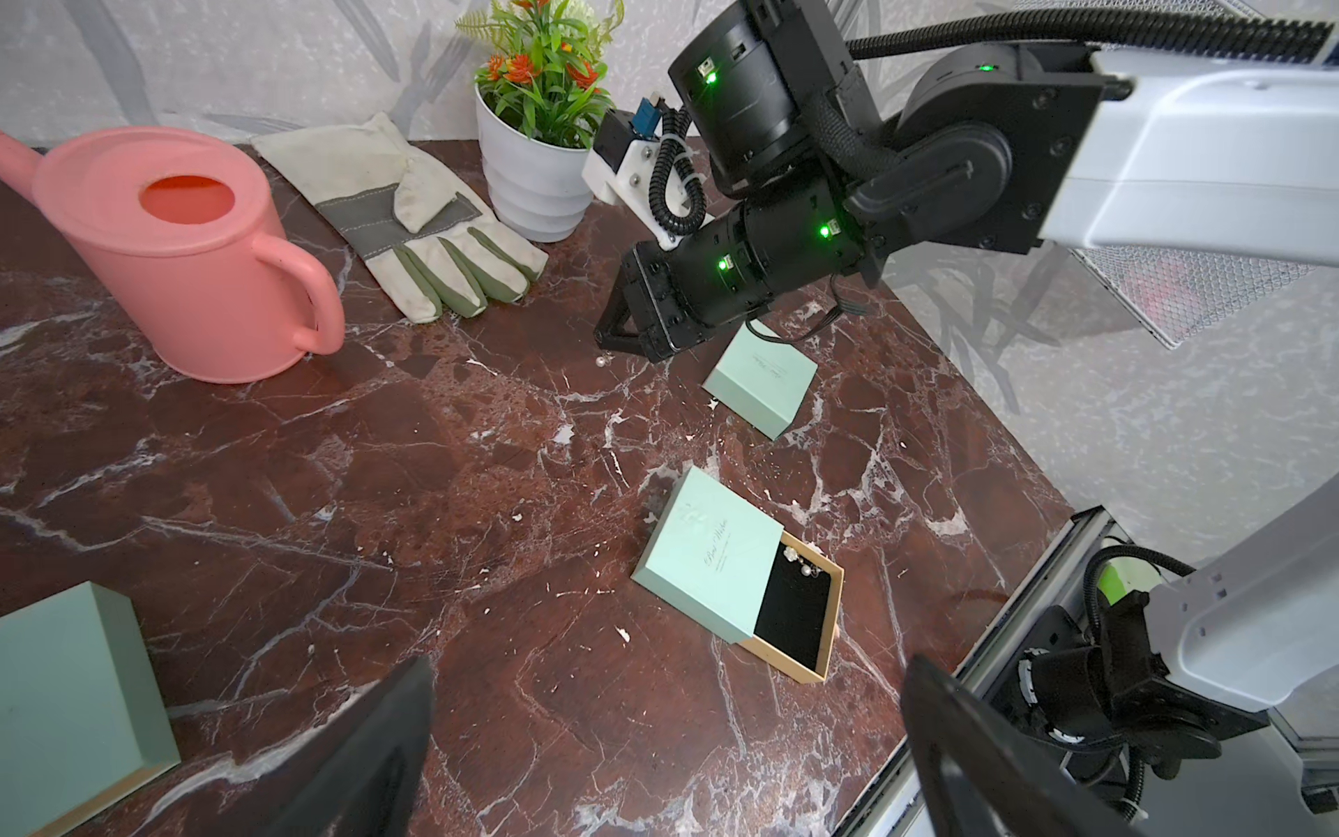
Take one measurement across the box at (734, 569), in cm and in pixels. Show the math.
Physical size ≈ 16.7 cm
Opposite edges: (660, 520), (834, 635)
Size in pixels = √((834 - 660)² + (635 - 520)²) = 209 px
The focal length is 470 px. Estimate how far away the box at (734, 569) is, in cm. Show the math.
Distance = focal length · physical size / size in pixels = 470 · 16.7 / 209 = 37.6 cm
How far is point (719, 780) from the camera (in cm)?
31.9
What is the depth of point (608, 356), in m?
0.464
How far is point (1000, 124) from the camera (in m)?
0.176
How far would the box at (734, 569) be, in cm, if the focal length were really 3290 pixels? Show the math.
Distance = focal length · physical size / size in pixels = 3290 · 16.7 / 209 = 262.9 cm
